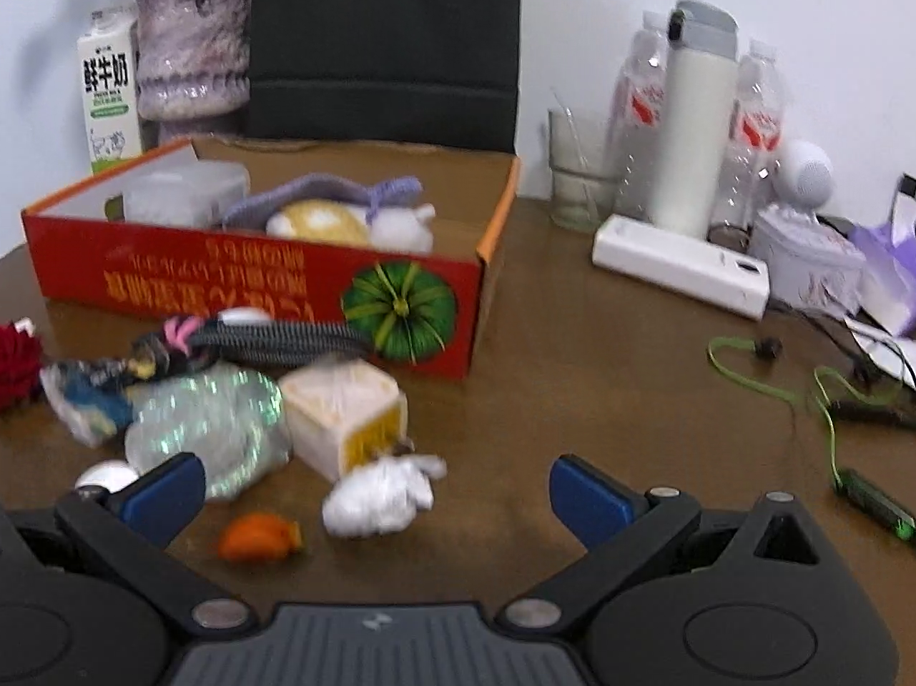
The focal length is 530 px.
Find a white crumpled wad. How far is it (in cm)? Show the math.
Pixel: (382, 496)
Opposite edges: (323, 503), (432, 489)
Apparent size = sqrt((432 - 323)^2 + (503 - 489)^2) = 110 px
Physical size: about 4.0 cm
Distance = focal length * physical size / apparent size = 530 * 4.0 / 110 = 19.3 cm
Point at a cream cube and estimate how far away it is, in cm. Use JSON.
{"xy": [347, 417], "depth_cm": 20.5}
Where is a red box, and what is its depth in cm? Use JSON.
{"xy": [264, 274], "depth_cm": 27.4}
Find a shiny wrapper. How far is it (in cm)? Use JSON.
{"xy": [211, 424], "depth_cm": 18.8}
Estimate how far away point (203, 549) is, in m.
0.186
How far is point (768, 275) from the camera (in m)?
0.358
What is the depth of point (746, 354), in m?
0.298
